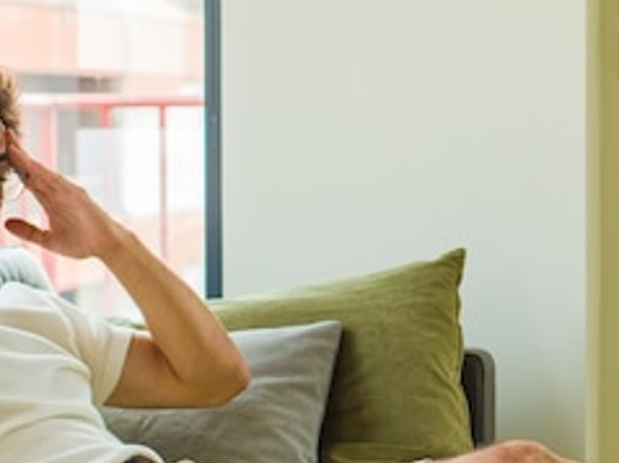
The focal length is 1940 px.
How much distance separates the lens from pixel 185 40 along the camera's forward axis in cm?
397

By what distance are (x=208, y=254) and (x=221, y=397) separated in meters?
0.81

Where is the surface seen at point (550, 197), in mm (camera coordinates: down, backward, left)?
(-62, -3557, -444)

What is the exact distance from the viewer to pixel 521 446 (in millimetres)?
2808

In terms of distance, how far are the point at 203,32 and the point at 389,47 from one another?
0.45 metres

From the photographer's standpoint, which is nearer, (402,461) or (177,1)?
(402,461)

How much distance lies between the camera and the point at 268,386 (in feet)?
10.3

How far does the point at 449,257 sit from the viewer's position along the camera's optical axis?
3.38m

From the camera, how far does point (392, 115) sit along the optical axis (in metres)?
3.66

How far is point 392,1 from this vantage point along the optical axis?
12.0 feet

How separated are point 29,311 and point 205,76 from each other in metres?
1.04

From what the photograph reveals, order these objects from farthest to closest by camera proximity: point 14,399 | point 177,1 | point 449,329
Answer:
point 177,1 > point 449,329 > point 14,399

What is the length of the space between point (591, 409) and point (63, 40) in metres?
1.34

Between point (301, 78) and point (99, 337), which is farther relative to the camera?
point (301, 78)

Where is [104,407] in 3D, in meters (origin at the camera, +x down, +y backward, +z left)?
(0.28, -3.11, 0.32)

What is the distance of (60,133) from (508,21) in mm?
1034

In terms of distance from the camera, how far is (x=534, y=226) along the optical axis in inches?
141

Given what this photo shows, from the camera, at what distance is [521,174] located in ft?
11.7

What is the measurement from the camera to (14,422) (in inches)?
108

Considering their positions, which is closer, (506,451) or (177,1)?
(506,451)

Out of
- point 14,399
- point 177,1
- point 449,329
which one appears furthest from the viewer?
point 177,1

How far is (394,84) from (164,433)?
2.96ft

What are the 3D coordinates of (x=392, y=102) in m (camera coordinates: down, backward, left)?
(-0.24, -3.66, -0.16)
